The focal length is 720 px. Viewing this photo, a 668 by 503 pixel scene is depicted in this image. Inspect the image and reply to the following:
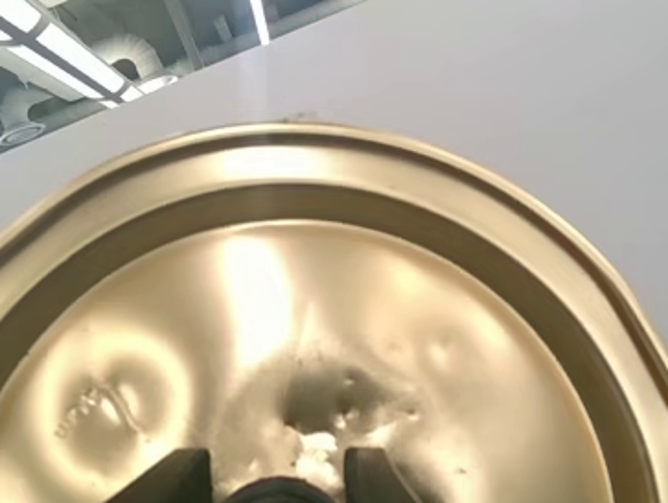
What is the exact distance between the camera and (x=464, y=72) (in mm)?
307

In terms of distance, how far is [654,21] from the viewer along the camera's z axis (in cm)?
31.4

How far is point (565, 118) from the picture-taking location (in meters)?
0.30

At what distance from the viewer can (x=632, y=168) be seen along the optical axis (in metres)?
0.29

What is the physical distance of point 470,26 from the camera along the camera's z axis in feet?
1.03

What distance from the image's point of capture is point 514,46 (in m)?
0.31

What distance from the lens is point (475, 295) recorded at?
0.15m

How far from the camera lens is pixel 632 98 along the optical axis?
30.1 centimetres
